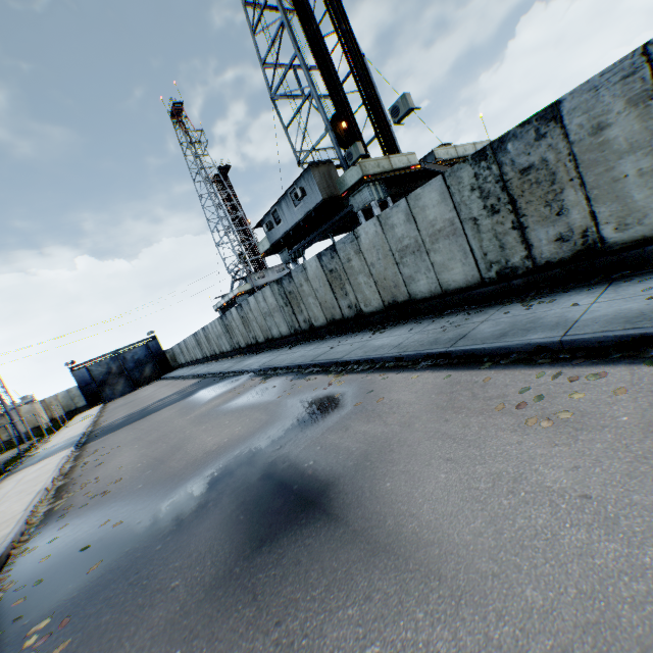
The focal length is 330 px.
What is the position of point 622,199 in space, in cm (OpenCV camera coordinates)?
(523, -224, 576)

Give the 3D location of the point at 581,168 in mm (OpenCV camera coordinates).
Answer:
(4693, -2906, 6020)

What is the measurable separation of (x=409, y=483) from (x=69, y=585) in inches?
179

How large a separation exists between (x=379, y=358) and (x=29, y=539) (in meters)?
7.99

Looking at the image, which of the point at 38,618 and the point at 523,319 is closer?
the point at 38,618

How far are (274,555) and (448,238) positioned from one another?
793 centimetres

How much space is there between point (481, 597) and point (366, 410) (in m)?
3.53

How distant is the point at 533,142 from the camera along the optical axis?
252 inches

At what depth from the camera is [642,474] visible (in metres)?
2.37

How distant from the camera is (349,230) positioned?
1046 inches

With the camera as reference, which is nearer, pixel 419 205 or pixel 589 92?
pixel 589 92

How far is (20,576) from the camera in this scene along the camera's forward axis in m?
4.97

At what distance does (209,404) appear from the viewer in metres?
12.1

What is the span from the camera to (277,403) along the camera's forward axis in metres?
8.37

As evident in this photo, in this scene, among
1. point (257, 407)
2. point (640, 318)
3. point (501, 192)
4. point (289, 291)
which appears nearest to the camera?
point (640, 318)

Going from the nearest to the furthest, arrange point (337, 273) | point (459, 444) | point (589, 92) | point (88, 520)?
point (459, 444), point (589, 92), point (88, 520), point (337, 273)

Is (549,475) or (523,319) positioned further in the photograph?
(523,319)

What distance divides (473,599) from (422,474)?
4.40 ft

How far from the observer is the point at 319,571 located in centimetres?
274

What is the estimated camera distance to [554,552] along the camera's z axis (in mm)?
2113

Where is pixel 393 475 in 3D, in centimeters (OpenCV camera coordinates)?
(73, 163, 356)

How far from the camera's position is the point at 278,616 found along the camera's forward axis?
8.20 feet

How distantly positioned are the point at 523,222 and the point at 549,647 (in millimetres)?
7348
